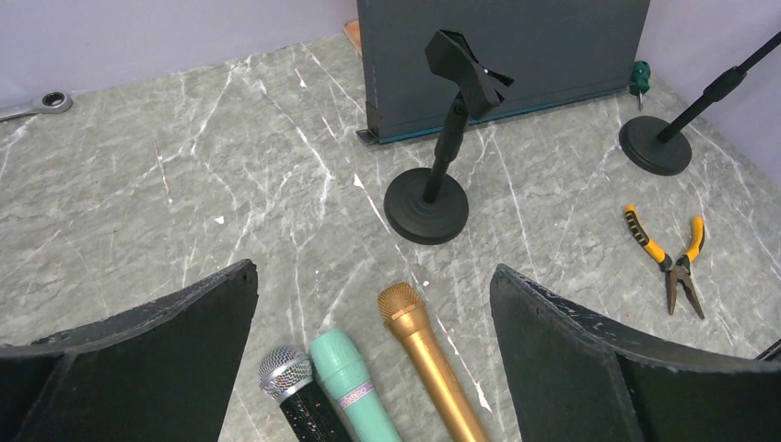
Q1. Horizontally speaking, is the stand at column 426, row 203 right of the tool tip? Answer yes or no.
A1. yes

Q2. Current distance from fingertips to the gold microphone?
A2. The gap from the gripper tips to the gold microphone is around 10.5 inches.

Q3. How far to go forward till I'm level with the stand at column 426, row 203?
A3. The gripper's remaining advance to be level with the stand at column 426, row 203 is 10.1 inches.

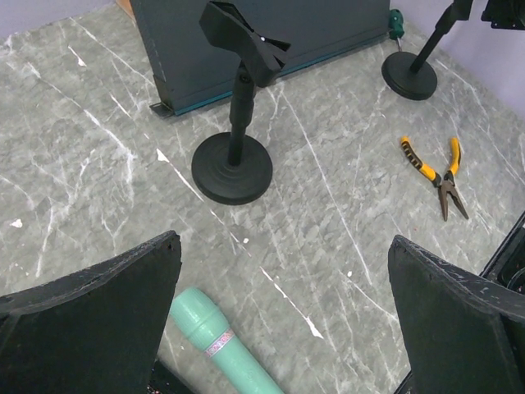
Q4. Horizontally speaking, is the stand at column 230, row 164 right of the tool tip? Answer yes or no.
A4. no

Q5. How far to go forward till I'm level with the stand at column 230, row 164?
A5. The gripper's remaining advance to be level with the stand at column 230, row 164 is 9.9 inches.

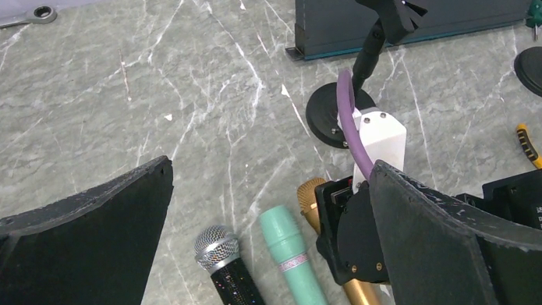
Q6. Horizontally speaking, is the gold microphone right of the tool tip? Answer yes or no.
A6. yes

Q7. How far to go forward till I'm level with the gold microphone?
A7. The gripper's remaining advance to be level with the gold microphone is 0.5 inches.

